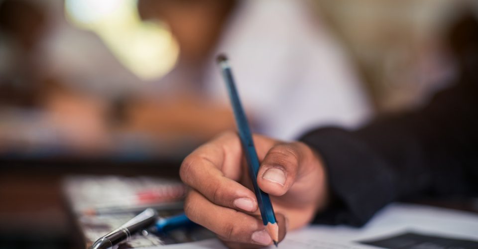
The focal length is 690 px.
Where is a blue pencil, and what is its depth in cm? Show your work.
Location: (250, 150)
Opposite edges: (221, 55), (277, 244)
Apparent span = √((277 - 221)² + (244 - 55)²) = 197 px
Physical span ≈ 15.5 cm
Distance = focal length · physical span / apparent span = 690 · 15.5 / 197 = 54.3 cm
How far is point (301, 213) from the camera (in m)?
0.617
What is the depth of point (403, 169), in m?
0.759
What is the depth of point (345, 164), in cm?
65.7
